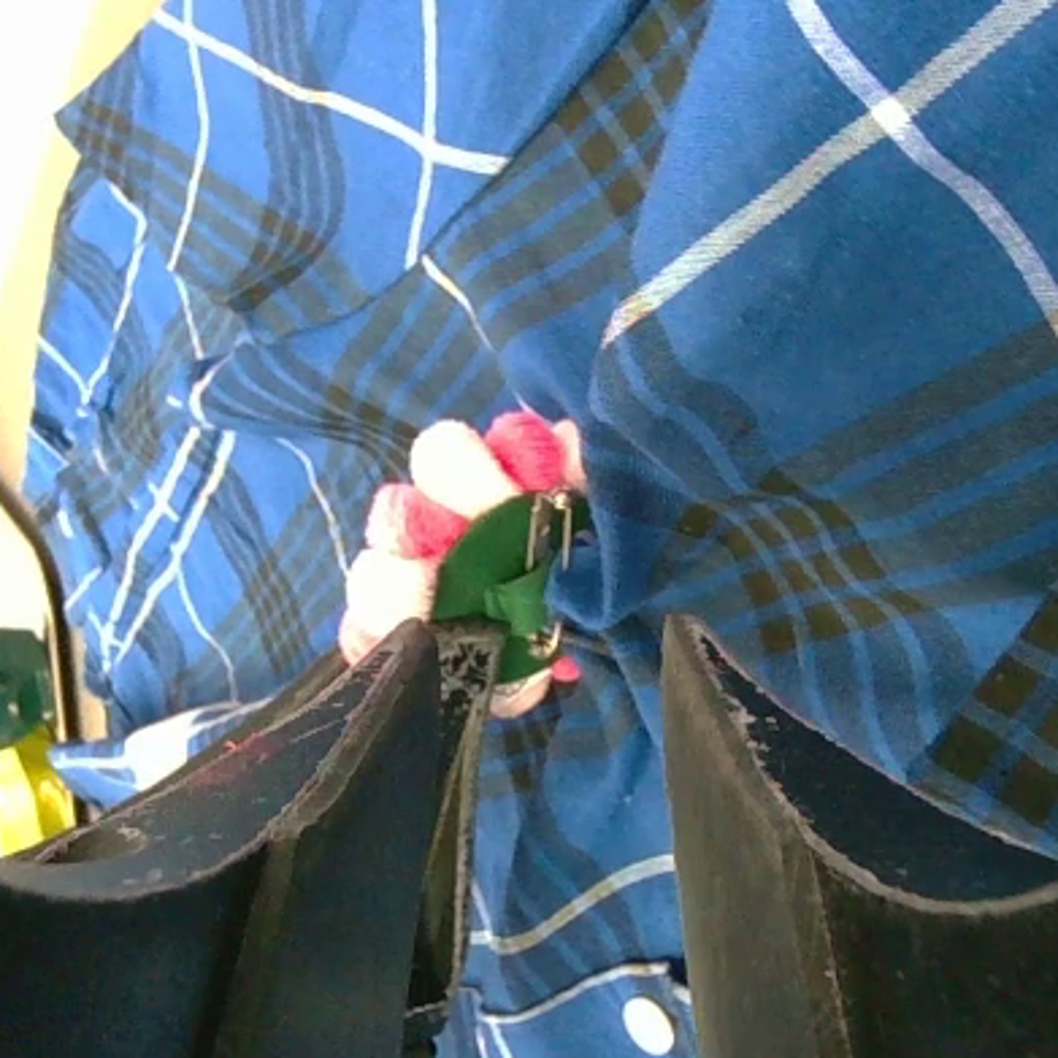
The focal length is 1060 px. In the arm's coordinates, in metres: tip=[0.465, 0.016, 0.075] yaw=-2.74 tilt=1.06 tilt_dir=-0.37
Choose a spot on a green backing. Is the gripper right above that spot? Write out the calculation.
Green backing: pixel (504, 564)
Going straight down, the gripper lands at: (773, 576)
Error right in the image ≈ -0.042 m
Error up in the image ≈ -0.003 m
Image right, in the arm's axes = (cos(yaw), sin(yaw)) = (cos(-2.74), sin(-2.74)) = (-0.920, -0.391)
Image up, in the arm's axes = (-sin(yaw), cos(yaw)) = (0.391, -0.920)
Move = error right × image right + error up × image up = -0.042 × (-0.920, -0.391) + (-0.003) × (0.391, -0.920) = (0.037, 0.019) m
Goal = tip + move = (0.465, 0.016) + (0.037, 0.019) = (0.502, 0.035) m
Distance to move = √(0.037² + 0.019²) = 0.042 m
Lined up (within 0.02 m)? 0.042 ≥ 0.02, so no
